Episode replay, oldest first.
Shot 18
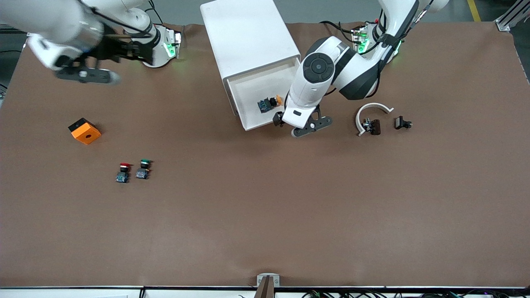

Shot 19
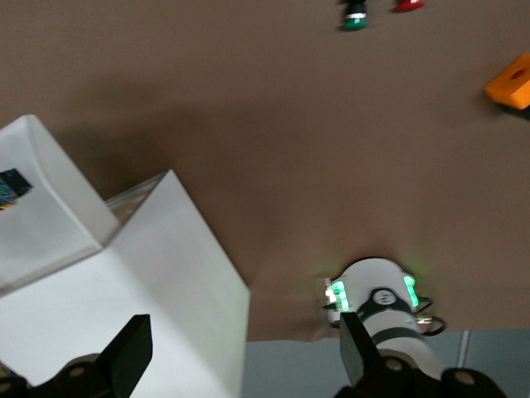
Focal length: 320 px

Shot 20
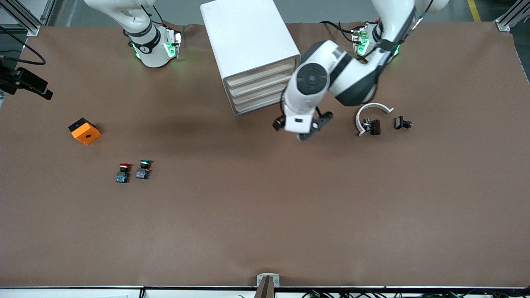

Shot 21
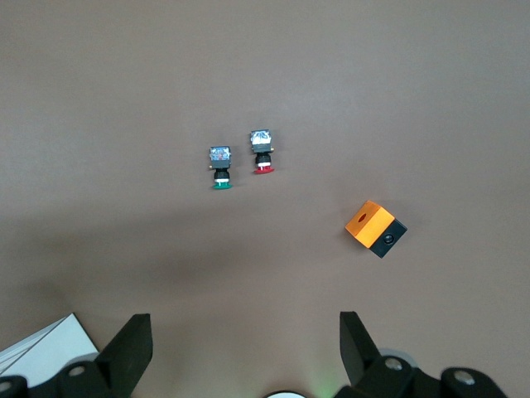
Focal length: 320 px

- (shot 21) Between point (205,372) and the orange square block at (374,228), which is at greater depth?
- point (205,372)
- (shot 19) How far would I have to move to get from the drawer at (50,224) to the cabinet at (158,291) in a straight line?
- approximately 19.0 centimeters
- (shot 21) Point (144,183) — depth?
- approximately 62.3 centimeters
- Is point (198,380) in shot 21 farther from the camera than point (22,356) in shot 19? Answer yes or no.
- yes
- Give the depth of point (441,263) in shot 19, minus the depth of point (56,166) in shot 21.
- 10.7 centimeters
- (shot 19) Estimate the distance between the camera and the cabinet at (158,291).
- approximately 44.7 centimeters
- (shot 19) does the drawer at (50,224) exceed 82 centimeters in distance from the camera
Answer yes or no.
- no
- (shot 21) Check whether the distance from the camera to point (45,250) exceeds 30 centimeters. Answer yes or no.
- yes
